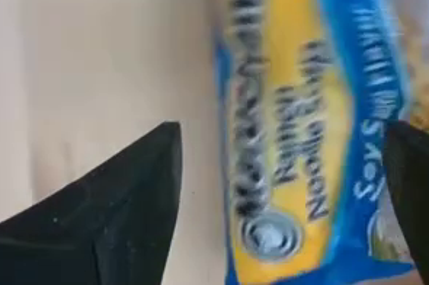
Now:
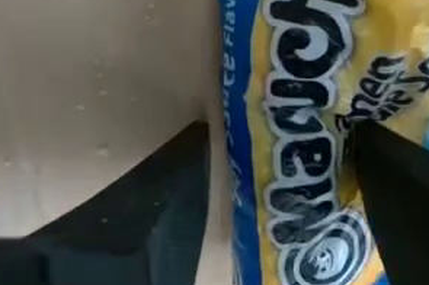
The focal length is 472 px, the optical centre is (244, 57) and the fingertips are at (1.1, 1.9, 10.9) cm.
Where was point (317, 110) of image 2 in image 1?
[256, 127]
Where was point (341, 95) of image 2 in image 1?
[266, 116]
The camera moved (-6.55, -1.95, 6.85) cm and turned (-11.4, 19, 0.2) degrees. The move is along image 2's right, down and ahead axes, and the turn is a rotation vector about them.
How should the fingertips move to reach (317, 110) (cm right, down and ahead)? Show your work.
Same point in image 1: (256, 127)
Lens distortion: small
With the camera's turn undone = (256, 127) rotated by (11.4, -19, -0.2) degrees = (95, 33)
Shift in x = 95 − 317 = -222 px
Pixels from centre = 95 − 244 = -149 px
Depth = (focal length × move right − pixels from centre × move ahead) ÷ shift = (472 × (-6.55) − (-149) × 6.85) ÷ (-222) = (-3091.6 − (-1020.65)) ÷ (-222) = -2070.95 ÷ (-222) = 9.3 cm
Right of the camera = (x − centre x) × depth ÷ focal length = (317 − 244) × 9.3 ÷ 472 = 1.4 cm
Down from the camera = (y − centre y) × depth ÷ focal length = (110 − 57) × 9.3 ÷ 472 = 1.0 cm
Offset = (right, down, depth) − fingertips = (1.4, 1.0, 9.3) − (1.1, 1.9, 10.9) = (0.3, -0.9, -1.6) cm
Would the fingertips close on that exact spot? maybe
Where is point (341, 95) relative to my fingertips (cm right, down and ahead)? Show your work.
Same point in image 1: (266, 116)
Lens distortion: small
With the camera's turn undone = (266, 116) rotated by (11.4, -19, -0.2) degrees = (106, 22)
Shift in x = 106 − 341 = -235 px
Pixels from centre = 106 − 244 = -138 px
Depth = (focal length × move right − pixels from centre × move ahead) ÷ shift = (472 × (-6.55) − (-138) × 6.85) ÷ (-235) = (-3091.6 − (-945.3)) ÷ (-235) = -2146.3 ÷ (-235) = 9.1 cm
Right of the camera = (x − centre x) × depth ÷ focal length = (341 − 244) × 9.1 ÷ 472 = 1.9 cm
Down from the camera = (y − centre y) × depth ÷ focal length = (95 − 57) × 9.1 ÷ 472 = 0.7 cm
Offset = (right, down, depth) − fingertips = (1.9, 0.7, 9.1) − (1.1, 1.9, 10.9) = (0.8, -1.2, -1.8) cm
Would the fingertips close on that exact spot? maybe
